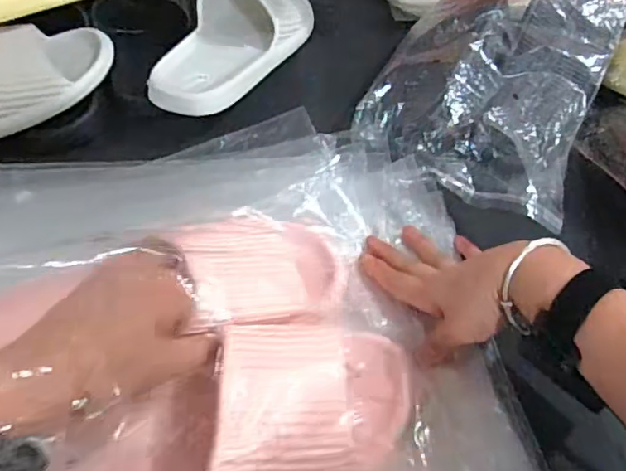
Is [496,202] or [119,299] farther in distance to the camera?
[496,202]

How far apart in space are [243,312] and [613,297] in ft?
0.771

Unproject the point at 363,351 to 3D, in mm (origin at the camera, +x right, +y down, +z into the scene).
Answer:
(39, 80, 400)

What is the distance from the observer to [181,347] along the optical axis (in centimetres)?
35.3

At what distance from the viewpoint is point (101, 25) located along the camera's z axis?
66.1 cm

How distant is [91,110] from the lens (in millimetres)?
606

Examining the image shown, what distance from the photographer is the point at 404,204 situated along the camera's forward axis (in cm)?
50.5

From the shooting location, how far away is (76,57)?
2.002 feet

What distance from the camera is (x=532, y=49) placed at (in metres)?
0.542

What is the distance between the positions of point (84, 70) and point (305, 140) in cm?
25.1

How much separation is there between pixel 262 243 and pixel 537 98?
12.57 inches

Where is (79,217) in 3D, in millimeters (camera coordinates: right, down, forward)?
(-184, -20, 504)

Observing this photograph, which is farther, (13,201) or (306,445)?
(13,201)

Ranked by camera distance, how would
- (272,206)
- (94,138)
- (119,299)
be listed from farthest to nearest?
(94,138) > (272,206) > (119,299)

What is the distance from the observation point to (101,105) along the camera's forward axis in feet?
1.989

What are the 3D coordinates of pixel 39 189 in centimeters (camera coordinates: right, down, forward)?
(-21.9, -4.4, 51.4)

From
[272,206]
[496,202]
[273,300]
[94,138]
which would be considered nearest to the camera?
[273,300]

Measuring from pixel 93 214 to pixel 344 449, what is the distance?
0.946ft

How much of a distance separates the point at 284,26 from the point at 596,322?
493mm

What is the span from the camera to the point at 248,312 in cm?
38.4

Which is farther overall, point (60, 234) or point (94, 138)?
point (94, 138)

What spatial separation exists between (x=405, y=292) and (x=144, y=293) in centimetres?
18.8

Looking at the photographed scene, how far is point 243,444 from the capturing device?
34.5cm
